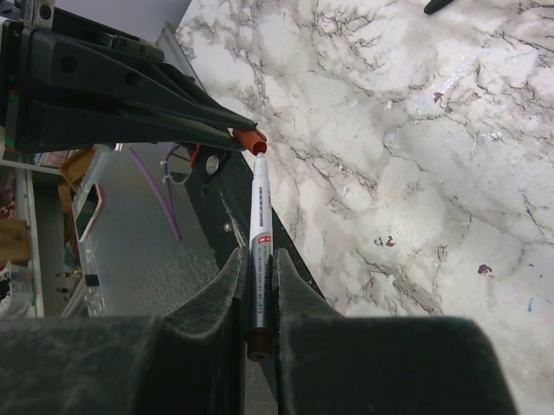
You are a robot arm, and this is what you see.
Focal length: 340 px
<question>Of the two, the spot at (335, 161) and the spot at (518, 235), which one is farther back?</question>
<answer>the spot at (335, 161)</answer>
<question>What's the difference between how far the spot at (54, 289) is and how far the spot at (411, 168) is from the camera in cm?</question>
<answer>173.1 cm</answer>
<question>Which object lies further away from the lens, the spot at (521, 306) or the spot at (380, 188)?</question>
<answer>the spot at (380, 188)</answer>
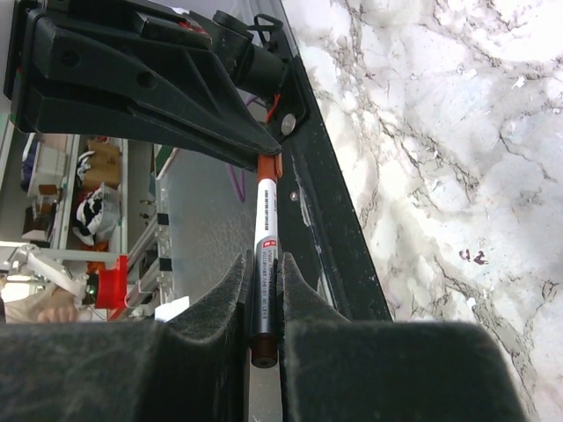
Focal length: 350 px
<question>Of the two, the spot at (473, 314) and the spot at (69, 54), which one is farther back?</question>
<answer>the spot at (473, 314)</answer>
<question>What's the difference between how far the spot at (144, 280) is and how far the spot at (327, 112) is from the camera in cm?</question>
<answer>41.5 cm</answer>
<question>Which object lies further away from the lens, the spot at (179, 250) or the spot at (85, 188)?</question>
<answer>the spot at (85, 188)</answer>
